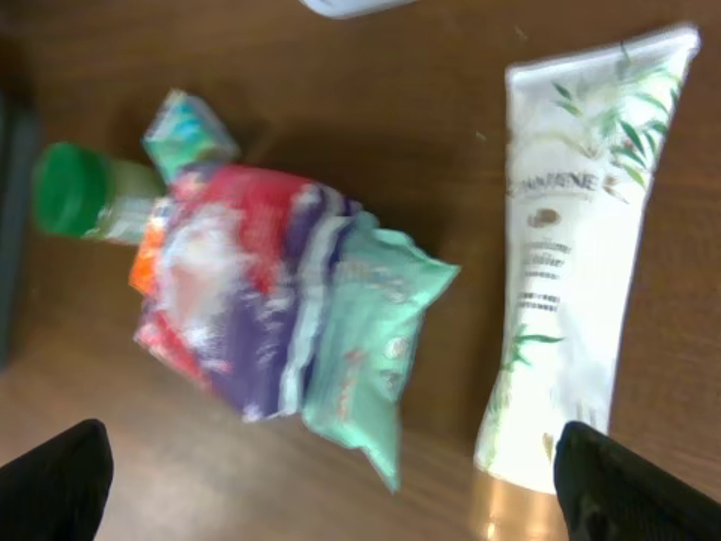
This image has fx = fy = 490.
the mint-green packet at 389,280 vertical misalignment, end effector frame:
down: 30 millimeters
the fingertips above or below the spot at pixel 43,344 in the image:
below
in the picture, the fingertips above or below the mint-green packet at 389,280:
below
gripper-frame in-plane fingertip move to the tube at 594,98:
right: 110 millimeters / up: 52 millimeters
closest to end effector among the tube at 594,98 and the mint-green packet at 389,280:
the mint-green packet
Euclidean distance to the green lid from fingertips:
322 millimeters
